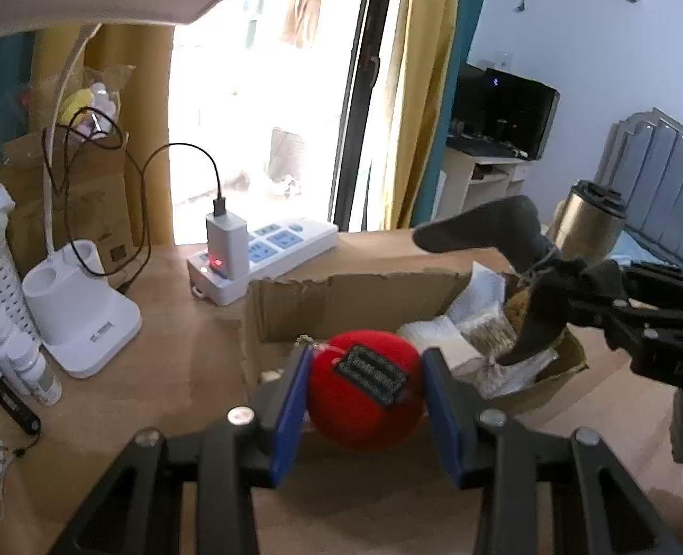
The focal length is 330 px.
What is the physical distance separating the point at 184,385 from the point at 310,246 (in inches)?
8.78

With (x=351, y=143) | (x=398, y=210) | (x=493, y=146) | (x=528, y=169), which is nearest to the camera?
(x=398, y=210)

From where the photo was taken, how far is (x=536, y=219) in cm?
15.1

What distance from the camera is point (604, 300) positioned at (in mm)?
119

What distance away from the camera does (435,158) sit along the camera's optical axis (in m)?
1.076

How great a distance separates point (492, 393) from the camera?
23.1cm

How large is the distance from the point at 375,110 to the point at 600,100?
1.524 meters

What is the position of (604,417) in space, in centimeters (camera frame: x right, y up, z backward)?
(26.7, -14.7, -22.8)

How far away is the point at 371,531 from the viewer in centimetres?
16.1

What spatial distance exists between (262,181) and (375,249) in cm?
153.2

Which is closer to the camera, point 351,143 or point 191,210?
point 351,143

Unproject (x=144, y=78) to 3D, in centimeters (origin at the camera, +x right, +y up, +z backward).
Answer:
(-26.5, 25.9, -30.9)

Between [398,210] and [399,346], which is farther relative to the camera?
[398,210]

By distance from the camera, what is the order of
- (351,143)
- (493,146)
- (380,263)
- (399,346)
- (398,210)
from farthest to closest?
(493,146) > (351,143) > (398,210) > (380,263) > (399,346)

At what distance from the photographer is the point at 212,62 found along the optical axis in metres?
1.200

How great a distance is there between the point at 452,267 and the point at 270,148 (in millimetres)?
1543

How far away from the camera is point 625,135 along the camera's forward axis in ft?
4.127

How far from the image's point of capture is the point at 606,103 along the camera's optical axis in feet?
4.192

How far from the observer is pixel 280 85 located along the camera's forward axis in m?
1.407

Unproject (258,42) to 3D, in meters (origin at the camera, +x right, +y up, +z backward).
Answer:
(-0.394, 1.055, -1.150)

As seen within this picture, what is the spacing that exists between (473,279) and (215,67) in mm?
1554

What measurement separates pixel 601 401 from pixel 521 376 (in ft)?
0.457
